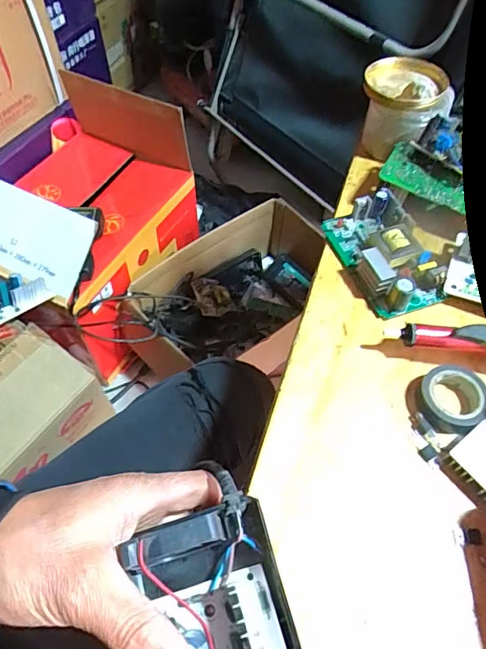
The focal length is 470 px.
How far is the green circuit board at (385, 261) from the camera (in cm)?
42.8
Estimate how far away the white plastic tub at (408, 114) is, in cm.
51.4
